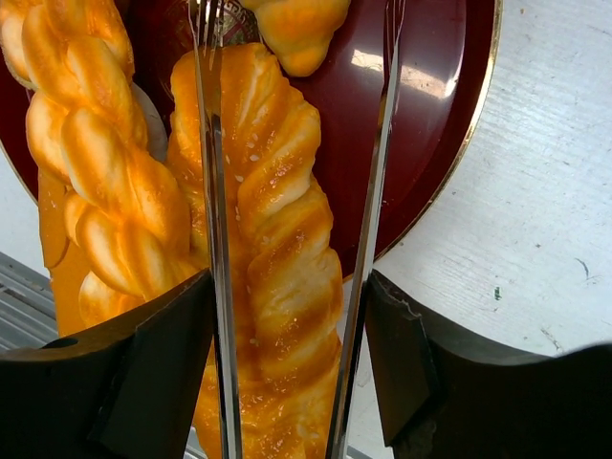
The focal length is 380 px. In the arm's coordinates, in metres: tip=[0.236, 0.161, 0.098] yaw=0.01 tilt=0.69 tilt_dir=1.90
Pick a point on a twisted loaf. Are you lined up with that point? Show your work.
Twisted loaf: at (277, 239)
Spot straight below the gripper: (310, 254)
Offset right in the image ≈ -0.016 m
Offset up in the image ≈ 0.006 m
Image right, in the arm's axes = (cos(yaw), sin(yaw)) = (cos(0.01), sin(0.01)) = (1.000, 0.010)
Image up, in the arm's axes = (-sin(yaw), cos(yaw)) = (-0.010, 1.000)
Move = offset right × image right + offset up × image up = -0.016 × (1.000, 0.010) + 0.006 × (-0.010, 1.000) = (-0.016, 0.006) m
Target = tip + move = (0.236, 0.161) + (-0.016, 0.006) = (0.220, 0.167) m
Length of the move = √((-0.016)² + 0.006²) = 0.017 m
Lined up (within 0.02 m)? 0.017 < 0.02, so yes
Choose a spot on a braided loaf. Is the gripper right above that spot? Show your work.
Braided loaf: at (86, 153)
Spot straight below the gripper: (310, 254)
Offset right in the image ≈ -0.092 m
Offset up in the image ≈ 0.047 m
Image right, in the arm's axes = (cos(yaw), sin(yaw)) = (cos(0.01), sin(0.01)) = (1.000, 0.010)
Image up, in the arm's axes = (-sin(yaw), cos(yaw)) = (-0.010, 1.000)
Move = offset right × image right + offset up × image up = -0.092 × (1.000, 0.010) + 0.047 × (-0.010, 1.000) = (-0.092, 0.046) m
Target = tip + move = (0.236, 0.161) + (-0.092, 0.046) = (0.144, 0.207) m
Length of the move = √((-0.092)² + 0.046²) = 0.103 m
Lined up (within 0.02 m)? 0.103 ≥ 0.02, so no
